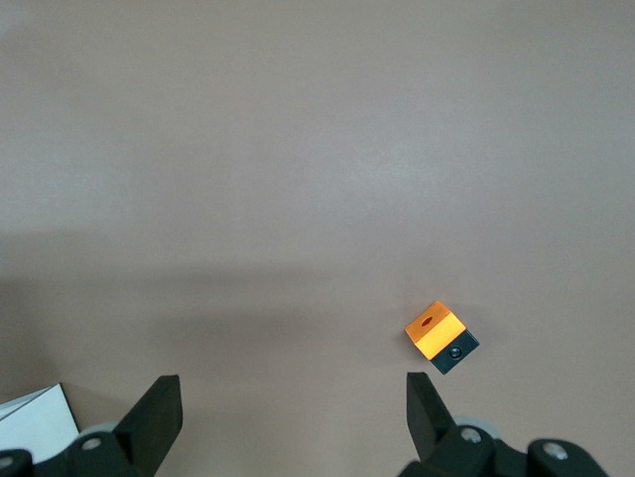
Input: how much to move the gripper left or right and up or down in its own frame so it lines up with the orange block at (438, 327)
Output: Right 18.6 cm / down 11.2 cm.
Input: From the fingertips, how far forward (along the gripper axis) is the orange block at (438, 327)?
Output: 38.0 cm.
